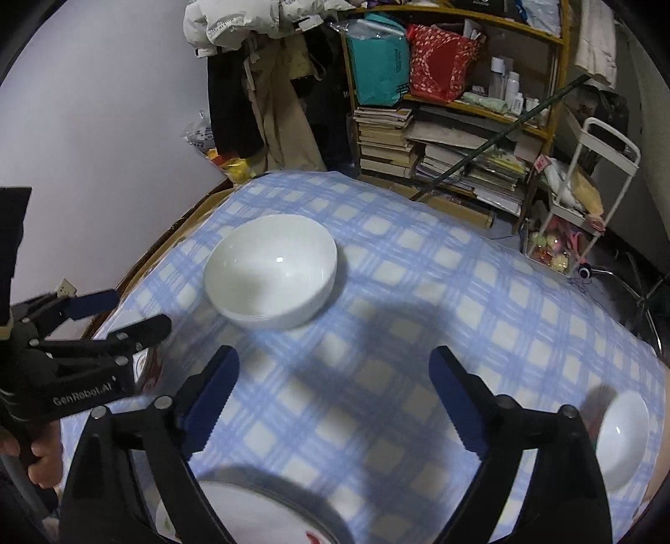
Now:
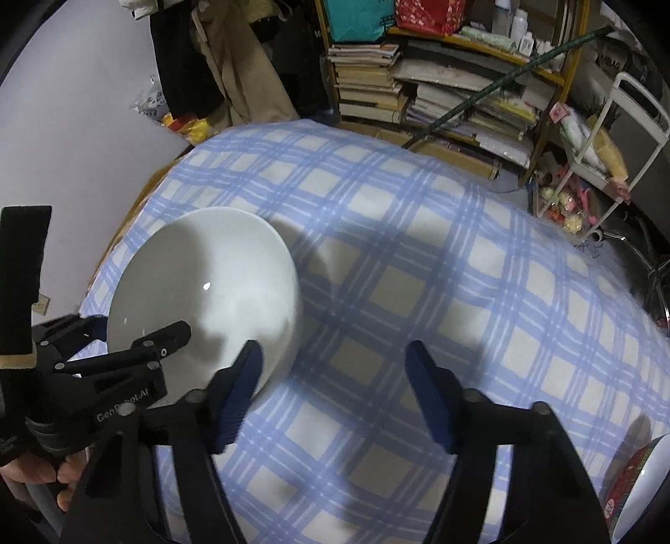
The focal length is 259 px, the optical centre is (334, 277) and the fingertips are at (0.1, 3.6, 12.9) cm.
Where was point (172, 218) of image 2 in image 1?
[239, 225]
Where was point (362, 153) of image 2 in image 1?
[376, 198]
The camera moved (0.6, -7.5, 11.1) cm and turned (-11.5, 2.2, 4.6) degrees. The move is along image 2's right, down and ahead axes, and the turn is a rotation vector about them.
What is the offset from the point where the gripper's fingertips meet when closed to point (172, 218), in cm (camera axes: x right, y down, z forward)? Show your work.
In image 1: (239, 225)
Lens distortion: too large to triangulate
Estimated depth ≈ 22.8 cm
Right of the camera ≈ -17.0 cm
Down from the camera ≈ -6.2 cm
From the fingertips = (right, down, depth) − fingertips = (-17.0, -6.2, 22.8) − (0.1, 3.6, 12.9) = (-17.1, -9.8, 9.9) cm
Between the fingers? no
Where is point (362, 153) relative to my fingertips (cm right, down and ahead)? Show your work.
In image 1: (376, 198)
Lens distortion: too large to triangulate
Estimated depth ≈ 23.2 cm
Right of the camera ≈ 2.8 cm
Down from the camera ≈ -12.2 cm
From the fingertips = (right, down, depth) − fingertips = (2.8, -12.2, 23.2) − (0.1, 3.6, 12.9) = (2.7, -15.8, 10.3) cm
Between the fingers? no
